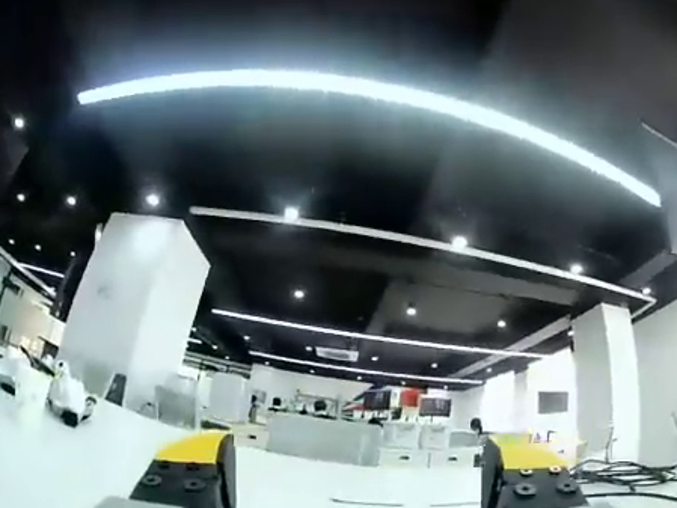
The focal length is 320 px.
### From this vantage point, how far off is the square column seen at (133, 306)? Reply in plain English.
2.49 m.

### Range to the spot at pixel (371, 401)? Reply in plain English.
Maybe 4.67 m.

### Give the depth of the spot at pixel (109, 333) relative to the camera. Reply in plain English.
2.32 m from the camera.

